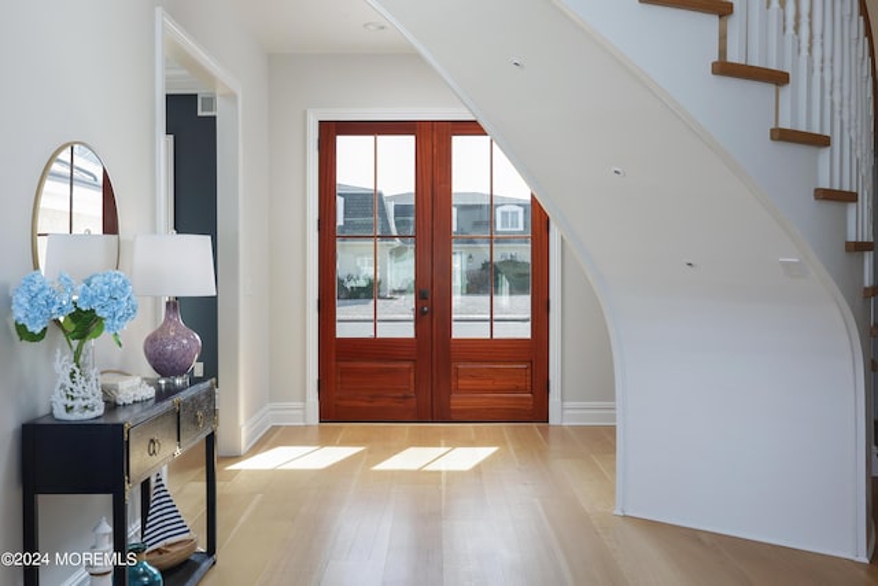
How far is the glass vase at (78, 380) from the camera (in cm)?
232.4
